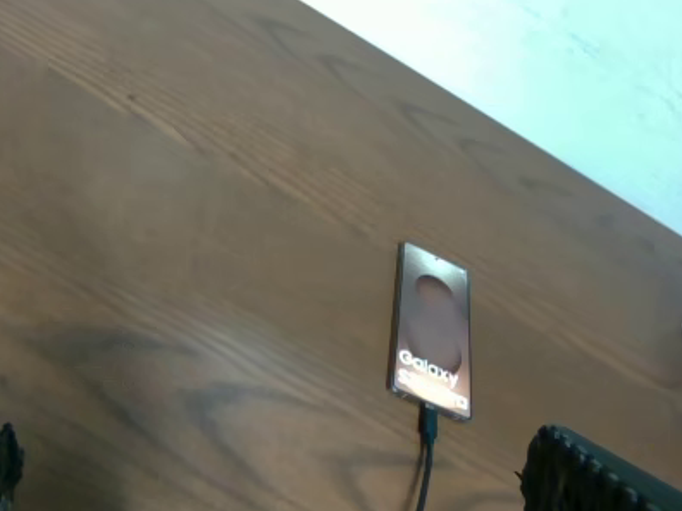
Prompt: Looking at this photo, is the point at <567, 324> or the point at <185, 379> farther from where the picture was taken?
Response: The point at <567, 324>

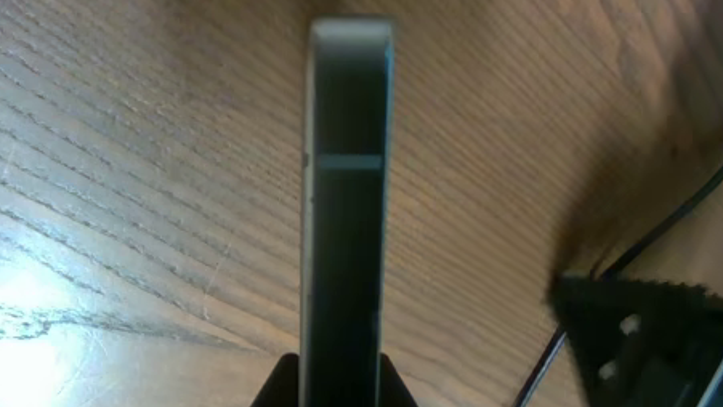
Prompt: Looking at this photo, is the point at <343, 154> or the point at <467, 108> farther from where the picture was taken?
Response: The point at <467, 108>

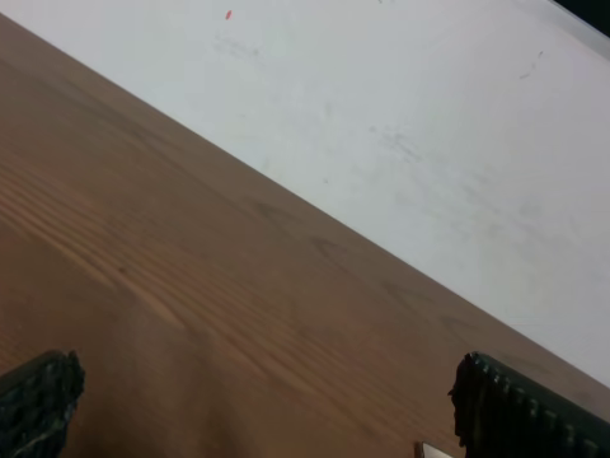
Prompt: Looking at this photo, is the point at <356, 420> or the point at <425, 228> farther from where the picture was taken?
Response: The point at <425, 228>

